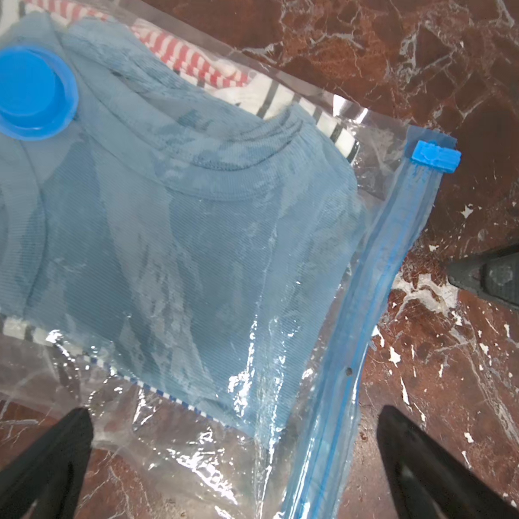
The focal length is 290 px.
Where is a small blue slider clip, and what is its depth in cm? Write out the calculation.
Location: (436, 156)
Opposite edges: (414, 150), (459, 164)
Size in pixels = sqrt((459 - 414)^2 + (164 - 150)^2) = 47 px
Actual size ≈ 3.3 cm
Depth = focal length * actual size / size in pixels = 290 * 3.3 / 47 = 20.4 cm
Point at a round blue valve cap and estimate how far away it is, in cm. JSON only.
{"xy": [25, 94], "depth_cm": 15.7}
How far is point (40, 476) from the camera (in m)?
0.071
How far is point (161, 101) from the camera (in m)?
0.196
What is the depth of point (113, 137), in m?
0.183
